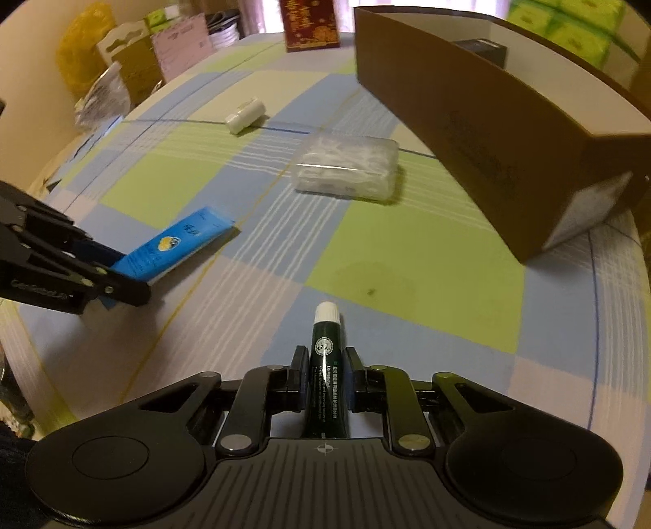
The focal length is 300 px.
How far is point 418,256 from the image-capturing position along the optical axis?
0.202 metres

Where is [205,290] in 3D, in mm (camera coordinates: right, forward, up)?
(-83, 202, -6)

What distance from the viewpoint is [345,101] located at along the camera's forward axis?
0.324 meters

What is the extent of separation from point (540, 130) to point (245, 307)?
0.213 meters

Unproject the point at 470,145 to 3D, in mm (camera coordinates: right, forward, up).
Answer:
(113, 199, 105)

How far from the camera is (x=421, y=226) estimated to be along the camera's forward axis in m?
0.215

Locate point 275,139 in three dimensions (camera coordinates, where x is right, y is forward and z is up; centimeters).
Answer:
(-5.1, 29.2, 14.9)

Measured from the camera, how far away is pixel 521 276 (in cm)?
18.5

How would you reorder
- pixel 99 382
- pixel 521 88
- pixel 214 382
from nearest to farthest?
pixel 214 382, pixel 521 88, pixel 99 382

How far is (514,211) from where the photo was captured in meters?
0.178

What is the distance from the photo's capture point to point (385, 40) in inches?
9.18

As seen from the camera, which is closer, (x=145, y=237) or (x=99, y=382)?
(x=99, y=382)

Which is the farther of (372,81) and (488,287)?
(372,81)

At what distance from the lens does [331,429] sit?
0.107 meters

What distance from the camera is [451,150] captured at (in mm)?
227

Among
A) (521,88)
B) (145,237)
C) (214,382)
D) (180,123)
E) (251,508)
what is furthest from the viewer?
(180,123)

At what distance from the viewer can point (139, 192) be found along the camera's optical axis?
0.276m

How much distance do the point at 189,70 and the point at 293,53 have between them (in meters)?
0.227

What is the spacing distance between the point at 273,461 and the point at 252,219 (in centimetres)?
20.6

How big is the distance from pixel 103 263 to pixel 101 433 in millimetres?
183

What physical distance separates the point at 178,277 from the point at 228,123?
0.196 m

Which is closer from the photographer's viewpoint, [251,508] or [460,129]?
[251,508]

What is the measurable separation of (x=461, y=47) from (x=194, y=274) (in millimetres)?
256
